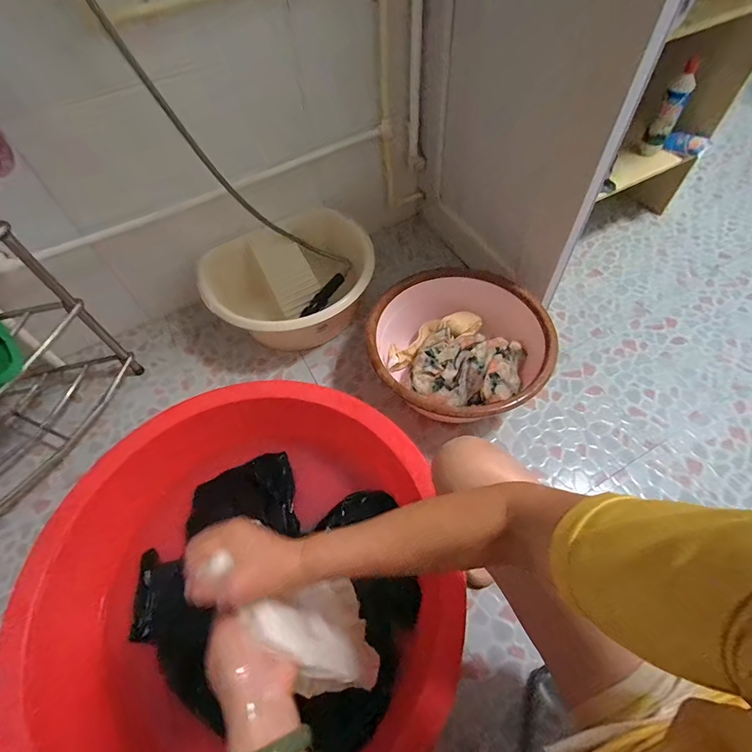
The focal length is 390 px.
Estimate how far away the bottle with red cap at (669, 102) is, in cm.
102.8
